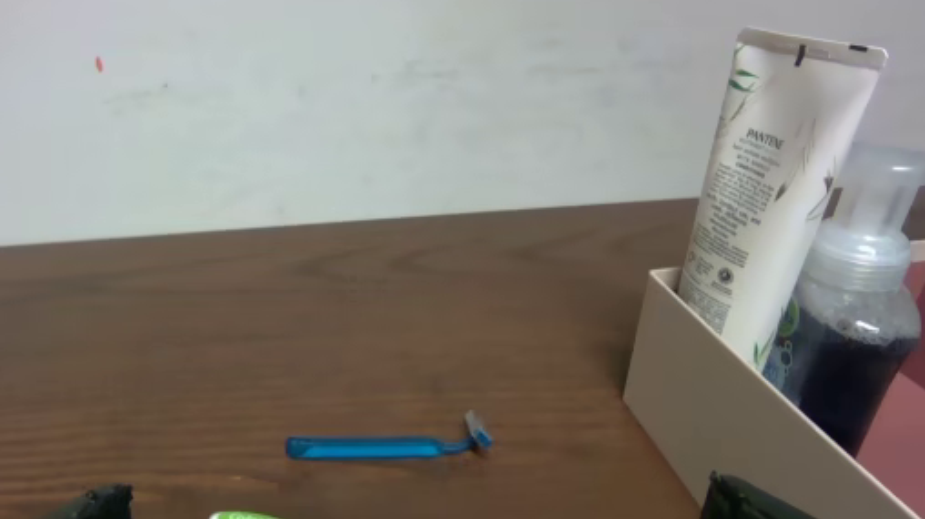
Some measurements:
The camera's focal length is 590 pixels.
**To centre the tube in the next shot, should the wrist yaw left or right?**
Right

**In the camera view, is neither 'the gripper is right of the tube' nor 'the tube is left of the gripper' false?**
No

